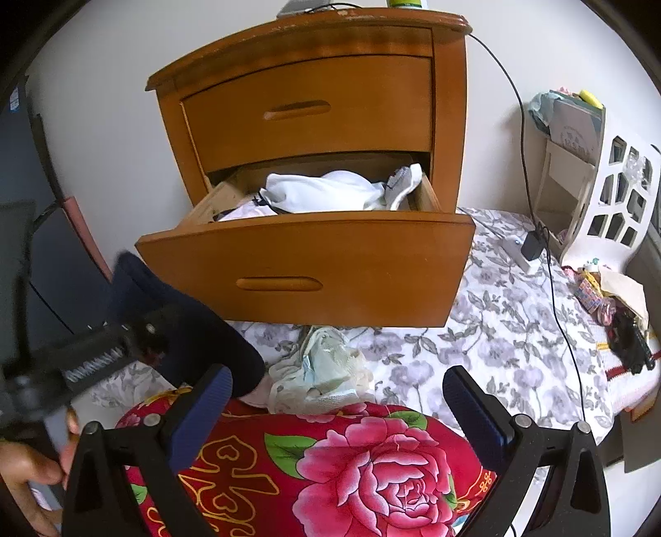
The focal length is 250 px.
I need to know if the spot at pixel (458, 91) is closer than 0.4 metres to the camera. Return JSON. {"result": true}
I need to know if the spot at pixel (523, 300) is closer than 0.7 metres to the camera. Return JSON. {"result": true}
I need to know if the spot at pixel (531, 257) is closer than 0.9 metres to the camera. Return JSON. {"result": true}
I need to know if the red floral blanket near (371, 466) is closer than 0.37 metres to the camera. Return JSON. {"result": true}
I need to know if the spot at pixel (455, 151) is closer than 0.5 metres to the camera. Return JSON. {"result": true}
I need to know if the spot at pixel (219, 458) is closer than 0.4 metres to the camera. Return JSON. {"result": true}
